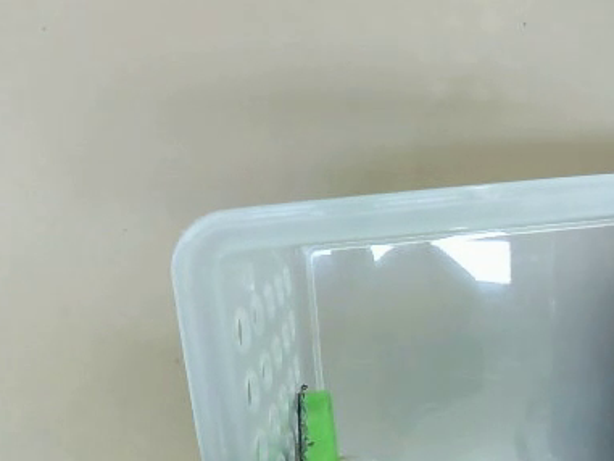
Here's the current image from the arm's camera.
Query: Can you tell how far the point at (160, 207) is from the camera? No need to be exact.
Result: It's about 21 centimeters away.
Query: Work out how far the point at (456, 178) is from the point at (589, 313). No need to be exact.
Result: About 7 centimeters, straight-line.
Query: For this image, determine the depth of the point at (456, 178). No need to be exact.
Result: Close to 20 centimeters.
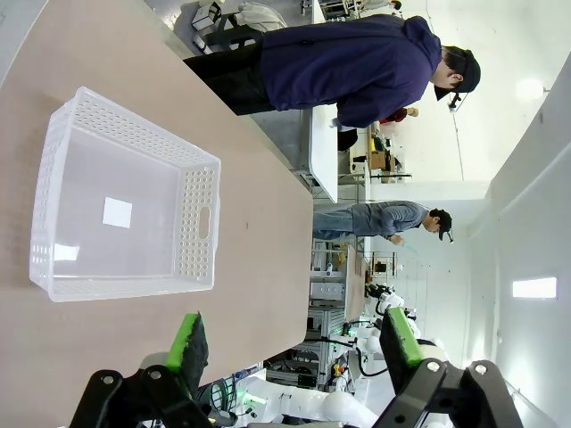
Query: Can you tell how far the point at (520, 244) is from the camera? No need to be exact.
Result: It's about 318 centimeters away.
Query: Work out how far the point at (520, 244) is from the point at (264, 316). No need to be exact.
Result: About 366 centimeters, straight-line.
Query: For this image, determine the depth of the point at (29, 394). No need to be exact.
Result: Close to 26 centimeters.
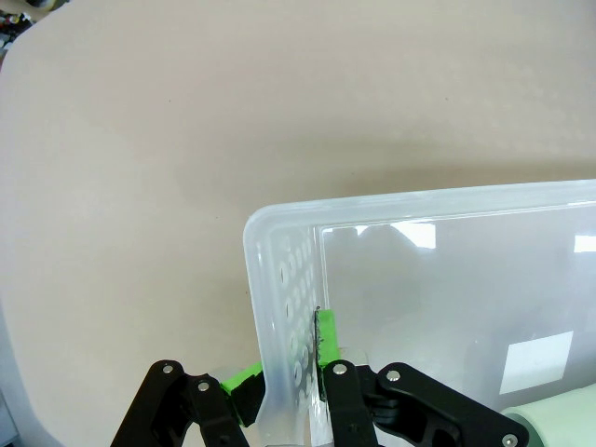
Query: Can you tell how far the point at (376, 327) is from the camera? No need to be exact.
Result: It's about 19 centimeters away.
Query: Work out how far the point at (443, 87) is from the point at (217, 20). No need to be exact.
Result: About 16 centimeters, straight-line.
Query: For this image, determine the depth of the point at (217, 20). No need to be exact.
Result: Close to 21 centimeters.
